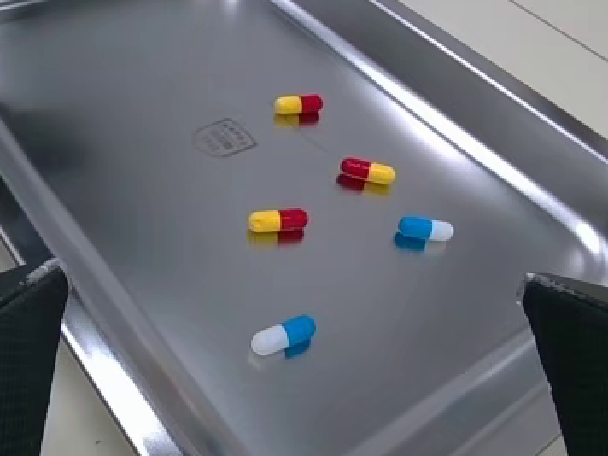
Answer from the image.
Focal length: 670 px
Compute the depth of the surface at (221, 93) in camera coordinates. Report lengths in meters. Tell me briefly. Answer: Depth: 0.282m.
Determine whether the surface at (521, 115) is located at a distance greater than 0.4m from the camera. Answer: no
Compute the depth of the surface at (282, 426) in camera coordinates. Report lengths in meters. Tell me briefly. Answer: Depth: 0.181m.
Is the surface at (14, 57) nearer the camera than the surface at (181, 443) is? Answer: no
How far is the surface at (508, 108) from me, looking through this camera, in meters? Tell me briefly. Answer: 0.271m from the camera.
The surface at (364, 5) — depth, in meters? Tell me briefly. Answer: Around 0.311m.
